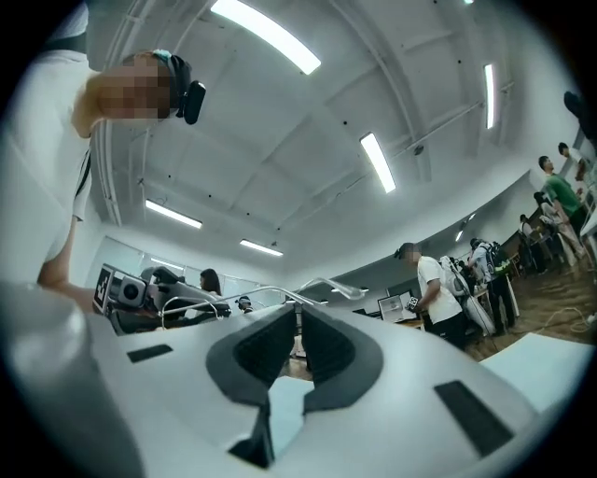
- Camera distance of the point at column 248, row 150? Report lengths in cm. A rough figure will do. Reply in plain English.
- Somewhere near 235 centimeters.
- Looking at this photo, what's the depth of the point at column 263, row 229? Report lengths in cm. A rough figure will do. Reply in plain English.
- Roughly 418 centimeters.
- How much is the distance from the point at column 193, row 273 to the point at column 263, row 229? Report lengths in cm. A rough figure will do. Reply in plain English.
- Approximately 238 centimeters.
- Which lies at a shorter distance from the camera: the point at column 174, row 216 or the point at column 193, row 273? Reply in plain English.
- Closer: the point at column 174, row 216
- Estimate the distance from the camera to the point at column 235, row 213. Report lengths in cm. A rough figure will do. Reply in plain English.
- Somewhere near 363 centimeters.
- what is distance of the point at column 263, row 148 to the camera
Report lengths in cm. A rough figure will do. Reply in plain English.
- It's about 236 centimeters away.
- Estimate how far from the lens the point at column 297, row 152 is. Report lengths in cm. A rough figure will do. Reply in plain English.
- 249 centimeters or so.
- How far does the point at column 235, row 213 sit from the point at column 174, row 216? Report lengths in cm. A rough figure will do. Reply in plain English.
- Best guess: 156 centimeters.
